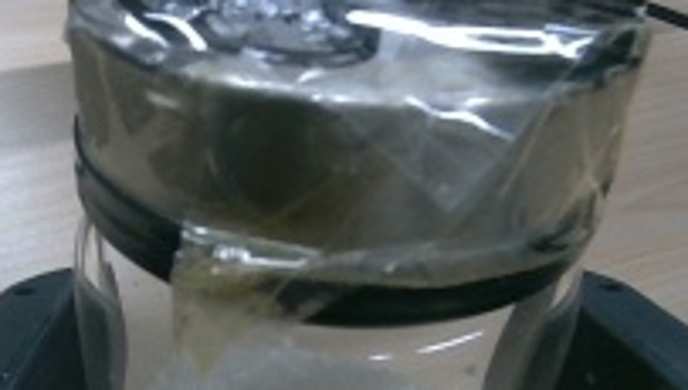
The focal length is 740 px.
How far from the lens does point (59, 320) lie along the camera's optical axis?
0.273ft

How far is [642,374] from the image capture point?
0.08 metres

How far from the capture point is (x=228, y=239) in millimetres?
62

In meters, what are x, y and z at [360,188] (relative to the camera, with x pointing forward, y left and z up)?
(0.059, -0.001, 0.000)

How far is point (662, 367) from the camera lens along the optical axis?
0.258 ft

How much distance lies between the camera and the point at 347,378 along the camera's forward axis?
0.07 metres

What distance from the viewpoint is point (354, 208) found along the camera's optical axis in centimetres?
6.0

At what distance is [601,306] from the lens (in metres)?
0.09

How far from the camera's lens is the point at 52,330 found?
8.1 centimetres

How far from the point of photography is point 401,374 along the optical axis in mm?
69
